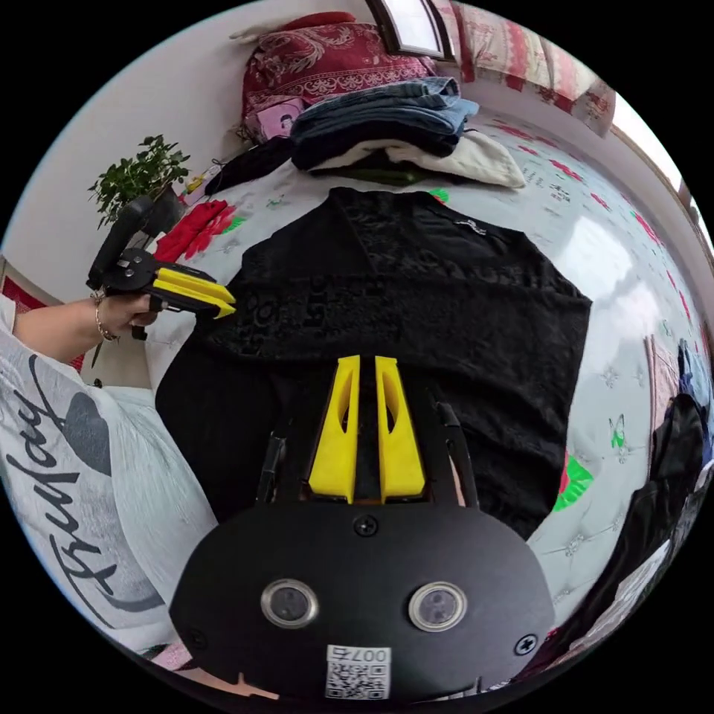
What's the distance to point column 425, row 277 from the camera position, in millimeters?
Point column 425, row 277 sits about 248 millimeters away.
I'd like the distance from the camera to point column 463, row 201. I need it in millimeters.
Roughly 288 millimeters.
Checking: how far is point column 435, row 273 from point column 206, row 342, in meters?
~0.352 meters
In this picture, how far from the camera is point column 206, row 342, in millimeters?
I'd say 278 millimeters.
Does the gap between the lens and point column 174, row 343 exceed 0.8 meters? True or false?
False
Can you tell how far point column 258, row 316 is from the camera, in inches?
Point column 258, row 316 sits about 10.4 inches away.
